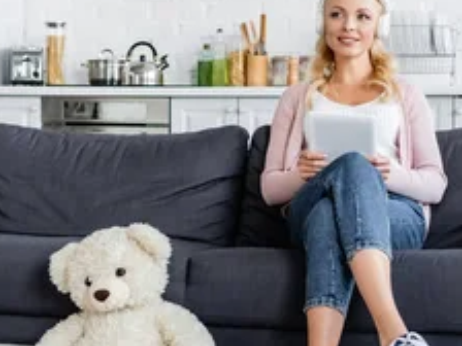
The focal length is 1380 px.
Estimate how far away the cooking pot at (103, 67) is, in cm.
637.9
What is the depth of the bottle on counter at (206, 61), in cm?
634.0
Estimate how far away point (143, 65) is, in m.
6.332
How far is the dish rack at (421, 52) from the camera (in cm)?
591.8
